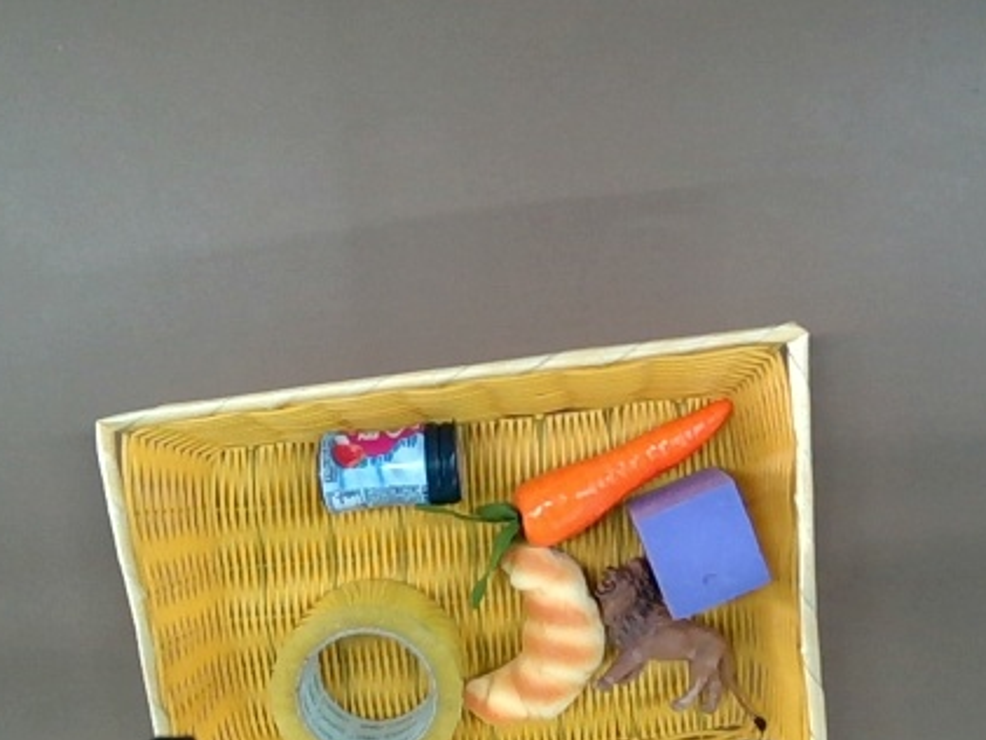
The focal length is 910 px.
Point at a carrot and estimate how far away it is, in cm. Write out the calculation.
Pixel: (567, 499)
Edges: (502, 528), (732, 407)
Size in pixels = √((732 - 502)² + (528 - 407)²) = 260 px
Real size ≈ 15.4 cm
Distance = focal length · real size / size in pixels = 910 · 15.4 / 260 = 53.9 cm
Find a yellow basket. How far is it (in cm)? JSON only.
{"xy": [226, 530], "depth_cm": 55.8}
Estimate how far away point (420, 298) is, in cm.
54.4
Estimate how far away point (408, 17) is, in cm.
52.2
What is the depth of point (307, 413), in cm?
50.5
